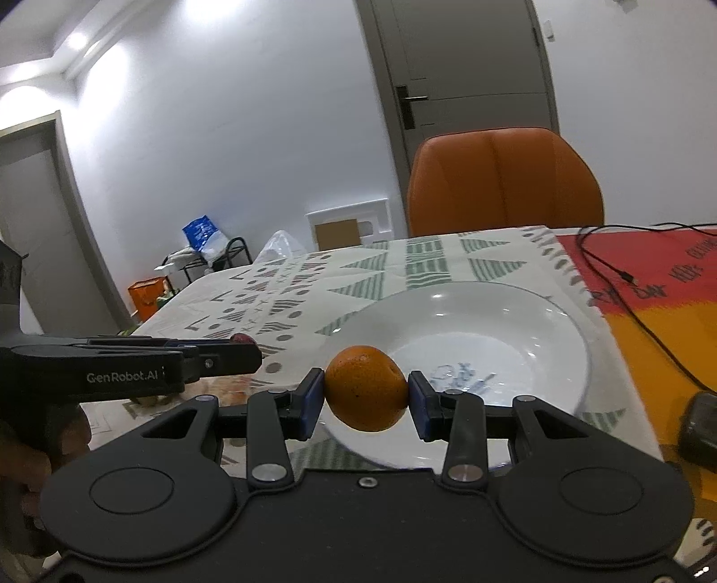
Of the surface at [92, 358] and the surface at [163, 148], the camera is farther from the surface at [163, 148].
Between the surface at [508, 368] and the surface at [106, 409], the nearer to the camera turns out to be the surface at [508, 368].
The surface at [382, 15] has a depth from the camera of 1.22 m.
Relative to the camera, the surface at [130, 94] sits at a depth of 1.55 m.
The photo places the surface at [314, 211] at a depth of 1.82 m.
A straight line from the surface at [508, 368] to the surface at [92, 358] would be 0.26 m long.
